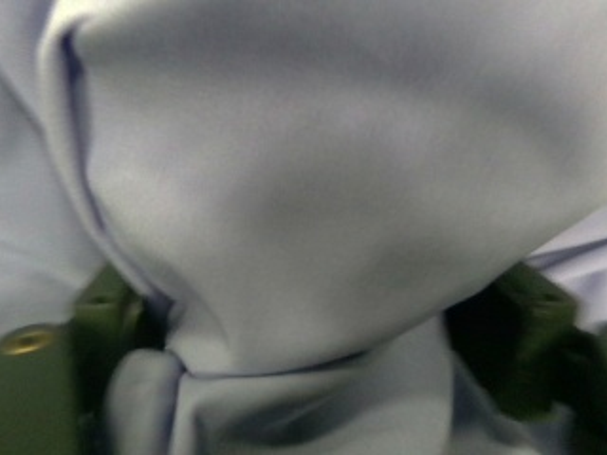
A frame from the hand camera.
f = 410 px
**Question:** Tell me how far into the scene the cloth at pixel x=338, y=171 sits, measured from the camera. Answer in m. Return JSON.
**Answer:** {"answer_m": 0.068}

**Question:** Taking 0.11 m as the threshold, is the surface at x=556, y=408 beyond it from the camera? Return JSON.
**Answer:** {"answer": false}

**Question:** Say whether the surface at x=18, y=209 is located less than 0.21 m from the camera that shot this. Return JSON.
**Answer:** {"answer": true}

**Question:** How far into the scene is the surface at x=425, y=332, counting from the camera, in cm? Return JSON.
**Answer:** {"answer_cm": 8.7}

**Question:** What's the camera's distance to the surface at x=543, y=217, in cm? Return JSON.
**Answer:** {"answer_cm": 7.6}

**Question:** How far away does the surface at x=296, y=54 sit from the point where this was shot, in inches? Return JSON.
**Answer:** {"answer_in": 2.5}

